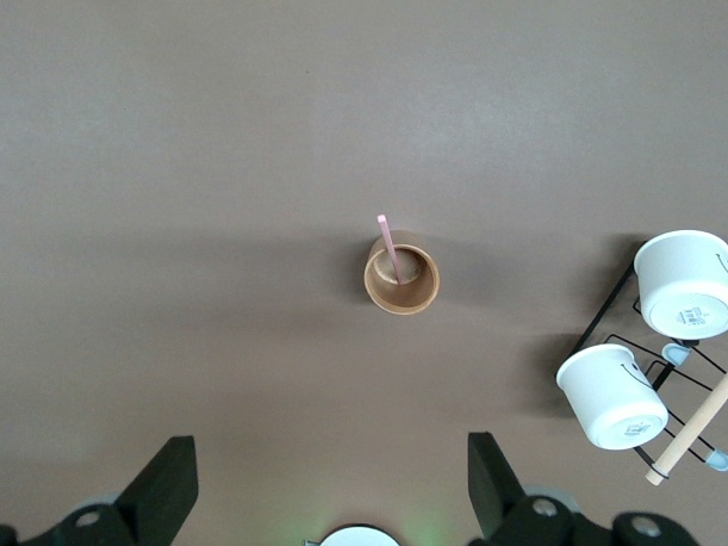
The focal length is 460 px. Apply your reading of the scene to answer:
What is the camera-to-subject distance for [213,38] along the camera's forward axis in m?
0.569

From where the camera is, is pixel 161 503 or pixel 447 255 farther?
pixel 447 255

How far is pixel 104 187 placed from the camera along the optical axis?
0.619 metres

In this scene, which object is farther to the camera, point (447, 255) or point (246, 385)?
point (246, 385)

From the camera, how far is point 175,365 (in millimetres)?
675

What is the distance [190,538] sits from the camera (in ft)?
2.442

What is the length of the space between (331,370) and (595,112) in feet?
1.587

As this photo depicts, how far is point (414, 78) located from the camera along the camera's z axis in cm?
56.8

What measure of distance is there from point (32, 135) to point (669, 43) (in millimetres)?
811

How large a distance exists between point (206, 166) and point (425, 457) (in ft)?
1.702

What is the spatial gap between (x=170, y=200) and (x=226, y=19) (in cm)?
24.0

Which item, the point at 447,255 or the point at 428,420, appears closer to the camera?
the point at 447,255

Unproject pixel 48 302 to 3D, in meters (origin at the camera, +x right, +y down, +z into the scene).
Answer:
(-0.457, 0.042, 0.662)

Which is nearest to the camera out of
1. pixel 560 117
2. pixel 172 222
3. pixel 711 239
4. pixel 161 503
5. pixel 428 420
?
pixel 161 503

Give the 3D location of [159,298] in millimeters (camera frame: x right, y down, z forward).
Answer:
(-290, 36, 652)

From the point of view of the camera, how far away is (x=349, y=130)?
23.09 inches

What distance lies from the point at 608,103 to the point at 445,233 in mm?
253

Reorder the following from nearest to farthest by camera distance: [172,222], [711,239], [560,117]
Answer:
[711,239]
[560,117]
[172,222]

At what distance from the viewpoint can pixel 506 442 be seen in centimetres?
67.5

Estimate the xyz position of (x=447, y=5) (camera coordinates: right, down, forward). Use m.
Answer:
(0.100, -0.320, 0.547)

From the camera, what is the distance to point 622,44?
546 millimetres

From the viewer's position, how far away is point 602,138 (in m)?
0.572

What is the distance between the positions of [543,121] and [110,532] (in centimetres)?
60.1
